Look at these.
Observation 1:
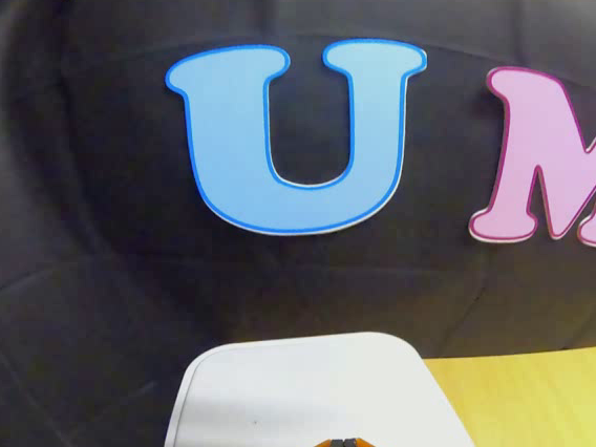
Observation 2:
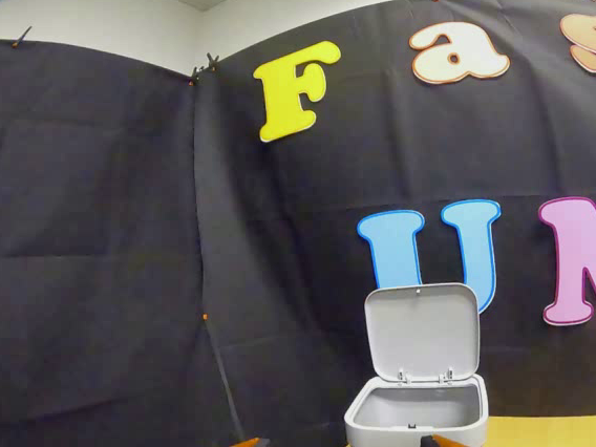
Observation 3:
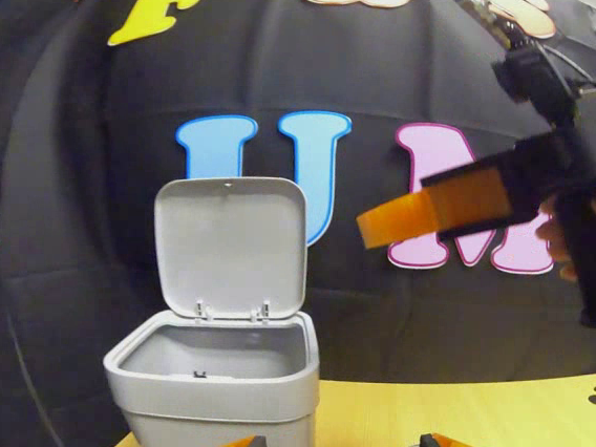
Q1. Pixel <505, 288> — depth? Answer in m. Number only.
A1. 0.585

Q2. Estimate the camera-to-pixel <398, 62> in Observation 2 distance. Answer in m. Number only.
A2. 0.754

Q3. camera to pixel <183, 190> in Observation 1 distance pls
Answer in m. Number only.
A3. 0.483

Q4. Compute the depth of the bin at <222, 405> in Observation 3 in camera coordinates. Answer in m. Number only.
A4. 0.244

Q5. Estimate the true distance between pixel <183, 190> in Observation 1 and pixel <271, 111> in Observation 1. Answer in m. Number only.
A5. 0.180

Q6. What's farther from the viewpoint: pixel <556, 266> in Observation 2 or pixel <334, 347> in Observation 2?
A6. pixel <334, 347> in Observation 2

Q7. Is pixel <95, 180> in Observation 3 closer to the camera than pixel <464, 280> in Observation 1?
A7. no

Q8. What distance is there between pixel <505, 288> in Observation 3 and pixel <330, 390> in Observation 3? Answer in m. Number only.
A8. 0.465

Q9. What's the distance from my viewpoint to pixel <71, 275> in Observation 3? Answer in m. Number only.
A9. 0.683

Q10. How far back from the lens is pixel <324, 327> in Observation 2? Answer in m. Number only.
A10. 0.911

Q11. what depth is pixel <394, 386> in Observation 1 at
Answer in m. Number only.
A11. 0.223

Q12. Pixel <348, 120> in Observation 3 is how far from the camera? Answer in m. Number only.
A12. 0.595

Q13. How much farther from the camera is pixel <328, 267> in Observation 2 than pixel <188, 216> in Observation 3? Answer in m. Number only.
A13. 0.460

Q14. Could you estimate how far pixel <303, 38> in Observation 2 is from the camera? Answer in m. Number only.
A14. 0.921

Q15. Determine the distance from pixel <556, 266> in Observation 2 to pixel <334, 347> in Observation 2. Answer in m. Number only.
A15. 0.647

